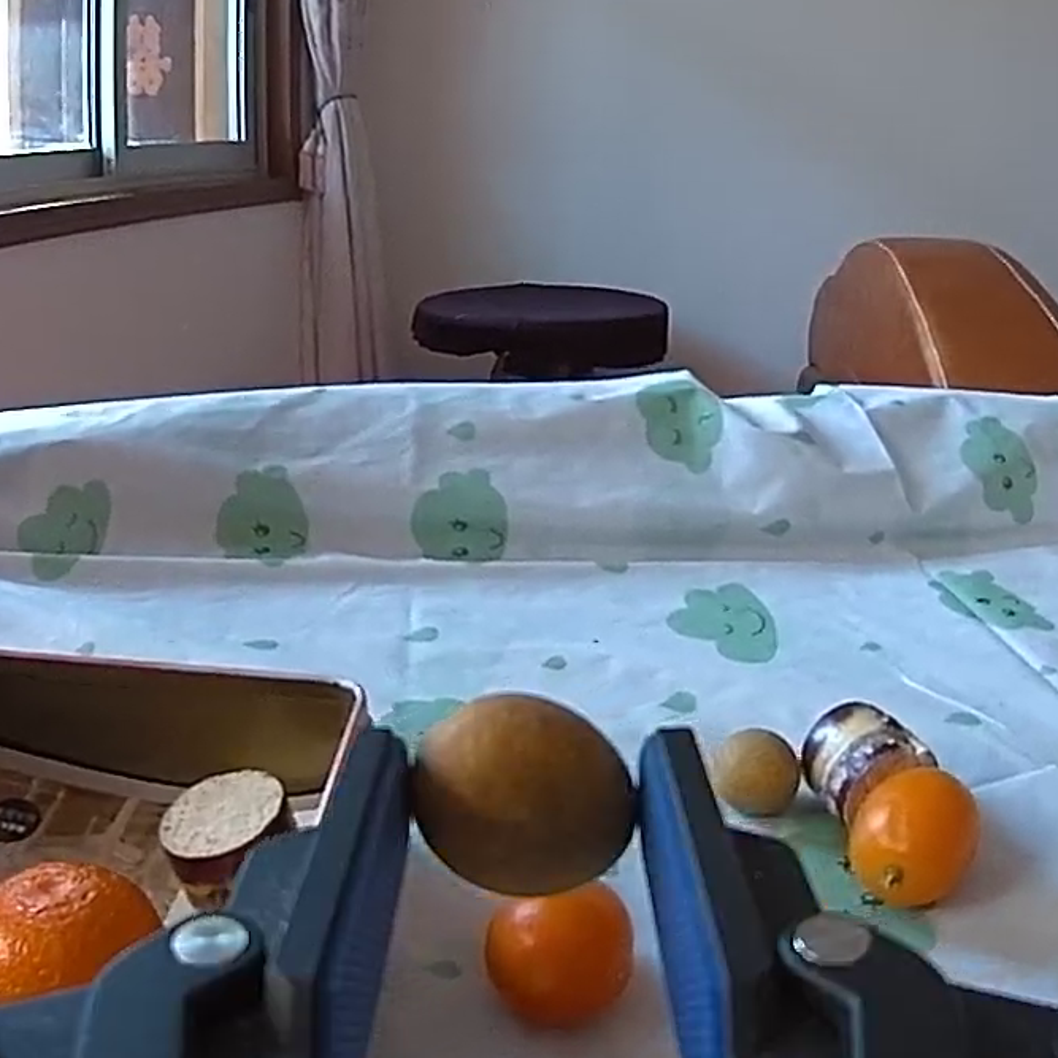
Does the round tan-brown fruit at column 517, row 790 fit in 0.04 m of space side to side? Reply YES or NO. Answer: YES
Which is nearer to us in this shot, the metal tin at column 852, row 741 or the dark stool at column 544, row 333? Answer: the metal tin
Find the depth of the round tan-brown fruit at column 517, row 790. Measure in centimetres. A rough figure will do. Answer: about 11 cm
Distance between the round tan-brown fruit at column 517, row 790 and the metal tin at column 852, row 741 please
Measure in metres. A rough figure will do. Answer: about 0.18 m
